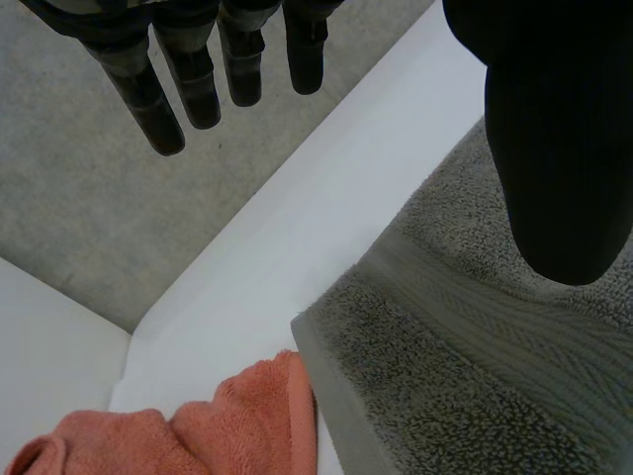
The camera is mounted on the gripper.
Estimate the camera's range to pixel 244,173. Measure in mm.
Pixel 244,173 sits about 685 mm away.
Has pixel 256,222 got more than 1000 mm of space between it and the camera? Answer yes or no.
no
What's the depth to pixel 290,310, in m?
0.338 m.
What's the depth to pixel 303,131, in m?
It's about 0.695 m away.
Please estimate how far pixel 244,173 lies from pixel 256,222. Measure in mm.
About 146 mm apart.
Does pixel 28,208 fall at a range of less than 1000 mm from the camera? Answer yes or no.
yes
